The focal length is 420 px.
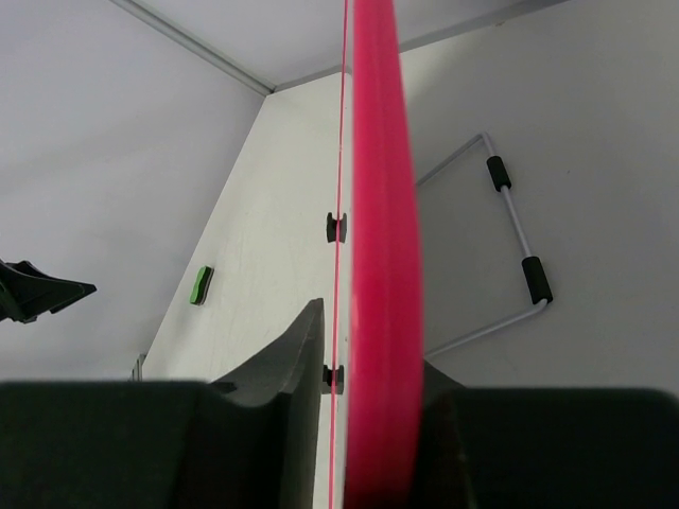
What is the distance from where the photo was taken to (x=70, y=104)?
833 mm

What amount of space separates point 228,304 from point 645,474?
25.19 inches

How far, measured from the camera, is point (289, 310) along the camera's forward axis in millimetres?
465

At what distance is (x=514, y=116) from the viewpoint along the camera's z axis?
0.291 metres

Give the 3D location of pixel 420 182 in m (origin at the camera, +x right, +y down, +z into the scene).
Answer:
(0.067, -0.065, 0.349)

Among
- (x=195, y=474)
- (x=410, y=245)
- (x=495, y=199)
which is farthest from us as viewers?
(x=495, y=199)

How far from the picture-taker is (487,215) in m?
0.278

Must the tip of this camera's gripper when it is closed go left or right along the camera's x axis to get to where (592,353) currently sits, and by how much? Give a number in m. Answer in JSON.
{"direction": "right", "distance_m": 0.121}

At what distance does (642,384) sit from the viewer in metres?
0.174

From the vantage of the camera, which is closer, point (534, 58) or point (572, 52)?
point (572, 52)

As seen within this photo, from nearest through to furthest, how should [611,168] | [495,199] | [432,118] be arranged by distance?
[611,168] < [495,199] < [432,118]

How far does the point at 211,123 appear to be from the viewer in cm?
95.7

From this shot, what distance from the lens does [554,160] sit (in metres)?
0.251

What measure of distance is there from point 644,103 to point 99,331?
3.534ft

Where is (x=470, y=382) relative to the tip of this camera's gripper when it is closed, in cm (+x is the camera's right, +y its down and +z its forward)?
(7.8, 5.4, 9.3)

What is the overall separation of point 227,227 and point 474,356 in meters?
0.646

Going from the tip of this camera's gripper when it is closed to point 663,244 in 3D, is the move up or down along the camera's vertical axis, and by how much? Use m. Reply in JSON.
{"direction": "up", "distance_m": 0.025}

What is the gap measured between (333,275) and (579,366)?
25.1cm

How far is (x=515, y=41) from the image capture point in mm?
319

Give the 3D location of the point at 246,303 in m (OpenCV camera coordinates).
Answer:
(-0.131, 0.061, 0.577)

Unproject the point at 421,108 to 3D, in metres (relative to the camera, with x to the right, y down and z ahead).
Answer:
(0.077, -0.144, 0.392)

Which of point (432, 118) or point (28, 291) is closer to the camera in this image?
point (432, 118)

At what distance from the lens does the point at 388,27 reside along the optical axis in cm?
9.4

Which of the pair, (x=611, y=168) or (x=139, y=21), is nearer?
(x=611, y=168)

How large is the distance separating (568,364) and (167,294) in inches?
38.34

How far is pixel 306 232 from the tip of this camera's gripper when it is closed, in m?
0.360

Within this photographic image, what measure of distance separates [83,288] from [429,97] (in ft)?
2.016
